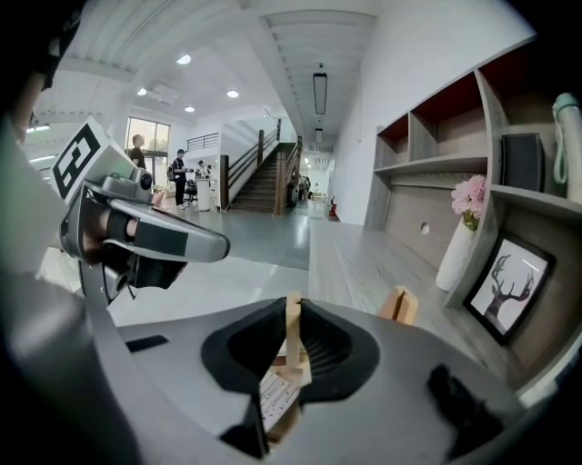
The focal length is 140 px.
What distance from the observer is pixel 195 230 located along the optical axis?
0.10 metres

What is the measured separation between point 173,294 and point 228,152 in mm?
3226

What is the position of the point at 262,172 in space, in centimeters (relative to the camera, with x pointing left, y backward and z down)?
(100.3, -398.9, -187.7)

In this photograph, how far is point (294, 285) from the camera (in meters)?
1.14

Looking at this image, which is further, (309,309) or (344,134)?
(344,134)

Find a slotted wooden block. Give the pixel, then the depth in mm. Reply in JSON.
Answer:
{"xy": [400, 305], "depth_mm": 103}

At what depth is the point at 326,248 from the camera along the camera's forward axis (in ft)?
1.53

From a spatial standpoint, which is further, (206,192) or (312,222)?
(206,192)

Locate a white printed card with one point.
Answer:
[275,392]

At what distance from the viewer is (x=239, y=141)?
314.2 cm

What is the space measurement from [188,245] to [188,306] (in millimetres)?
1215

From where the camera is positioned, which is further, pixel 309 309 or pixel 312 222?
pixel 312 222

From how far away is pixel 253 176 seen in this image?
3896 mm

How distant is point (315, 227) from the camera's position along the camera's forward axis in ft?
2.28

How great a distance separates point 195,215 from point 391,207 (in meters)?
3.25

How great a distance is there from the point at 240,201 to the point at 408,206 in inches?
133.94

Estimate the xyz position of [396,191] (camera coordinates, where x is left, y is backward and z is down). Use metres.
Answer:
(-0.555, -0.628, -0.225)

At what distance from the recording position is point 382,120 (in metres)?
0.82

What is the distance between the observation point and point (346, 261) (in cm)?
39.3
